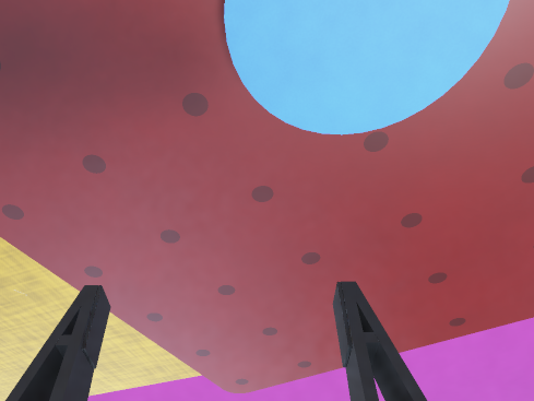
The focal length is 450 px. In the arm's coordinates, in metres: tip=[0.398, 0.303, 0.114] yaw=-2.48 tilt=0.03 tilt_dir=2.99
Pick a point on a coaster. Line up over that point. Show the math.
Coaster: at (356, 52)
Going straight down, the gripper lands at: (222, 106)
Offset right in the picture ≈ 0.053 m
Offset up in the picture ≈ 0.023 m
Picture right, in the arm's axes = (cos(yaw), sin(yaw)) = (cos(-2.48), sin(-2.48)) = (-0.789, -0.614)
Picture up, in the arm's axes = (-sin(yaw), cos(yaw)) = (0.614, -0.789)
Move = offset right × picture right + offset up × picture up = 0.053 × (-0.789, -0.614) + 0.023 × (0.614, -0.789) = (-0.028, -0.051) m
Goal = tip + move = (0.398, 0.303) + (-0.028, -0.051) = (0.370, 0.252) m
Distance to move = √((-0.028)² + (-0.051)²) = 0.058 m
Lined up to begin with (within 0.02 m)? 0.058 ≥ 0.02, so no
